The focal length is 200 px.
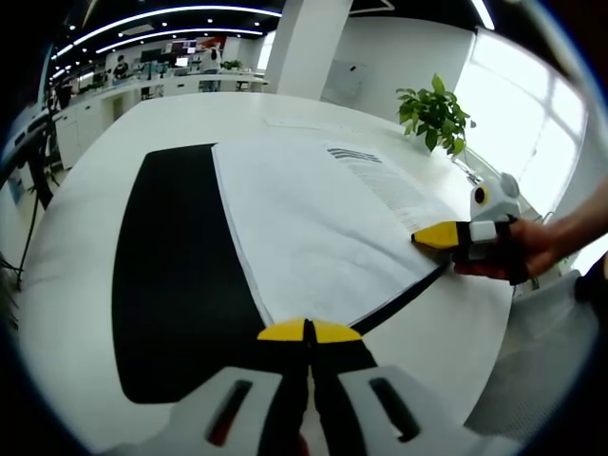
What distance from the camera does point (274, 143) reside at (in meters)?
0.316

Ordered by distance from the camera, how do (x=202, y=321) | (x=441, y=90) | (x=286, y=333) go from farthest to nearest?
(x=441, y=90) → (x=202, y=321) → (x=286, y=333)

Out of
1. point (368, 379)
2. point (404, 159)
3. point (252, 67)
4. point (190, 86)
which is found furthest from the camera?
point (252, 67)

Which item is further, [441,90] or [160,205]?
[441,90]

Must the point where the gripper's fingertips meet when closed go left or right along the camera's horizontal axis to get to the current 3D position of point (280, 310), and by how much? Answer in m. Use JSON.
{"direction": "left", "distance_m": 0.021}

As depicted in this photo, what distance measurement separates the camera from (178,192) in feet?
0.601

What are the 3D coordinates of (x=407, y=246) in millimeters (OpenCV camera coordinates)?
(109, 20, 197)

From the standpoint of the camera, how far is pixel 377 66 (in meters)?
2.137

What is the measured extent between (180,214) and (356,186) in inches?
8.58

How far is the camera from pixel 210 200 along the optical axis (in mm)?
186

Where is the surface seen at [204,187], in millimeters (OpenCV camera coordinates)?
(-113, -45, 200)

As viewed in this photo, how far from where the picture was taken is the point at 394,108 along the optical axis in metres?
2.237

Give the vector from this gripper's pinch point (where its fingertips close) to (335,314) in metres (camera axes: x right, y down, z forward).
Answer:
(0.017, 0.002, 0.015)

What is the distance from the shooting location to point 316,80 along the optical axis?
2.381 meters

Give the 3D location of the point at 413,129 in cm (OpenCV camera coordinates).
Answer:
(45.7, -42.0, 69.1)

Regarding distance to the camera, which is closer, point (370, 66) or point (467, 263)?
point (467, 263)

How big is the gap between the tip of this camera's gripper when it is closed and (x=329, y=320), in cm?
1.7

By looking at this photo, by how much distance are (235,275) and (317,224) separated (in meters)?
0.092

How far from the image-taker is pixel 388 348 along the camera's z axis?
0.122 meters

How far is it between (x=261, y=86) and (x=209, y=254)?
102.36 inches

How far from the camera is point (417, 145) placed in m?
0.742

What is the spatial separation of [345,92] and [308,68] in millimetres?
848

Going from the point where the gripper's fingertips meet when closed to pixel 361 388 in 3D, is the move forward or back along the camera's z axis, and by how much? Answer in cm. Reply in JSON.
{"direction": "back", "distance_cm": 7.0}

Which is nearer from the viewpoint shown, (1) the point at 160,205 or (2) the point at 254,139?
(1) the point at 160,205

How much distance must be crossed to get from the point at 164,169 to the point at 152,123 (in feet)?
0.947

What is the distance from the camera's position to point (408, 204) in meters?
0.268

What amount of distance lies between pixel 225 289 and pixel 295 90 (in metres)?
3.025
